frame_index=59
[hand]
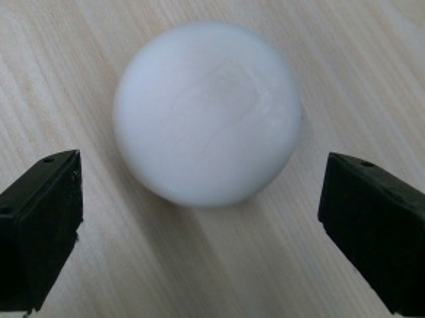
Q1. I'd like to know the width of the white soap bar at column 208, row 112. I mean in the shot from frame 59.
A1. Approx. 63 millimetres.

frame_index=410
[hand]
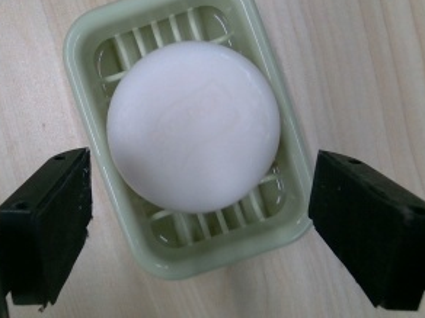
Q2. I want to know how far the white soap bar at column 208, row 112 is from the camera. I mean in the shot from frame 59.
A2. Approx. 104 millimetres.

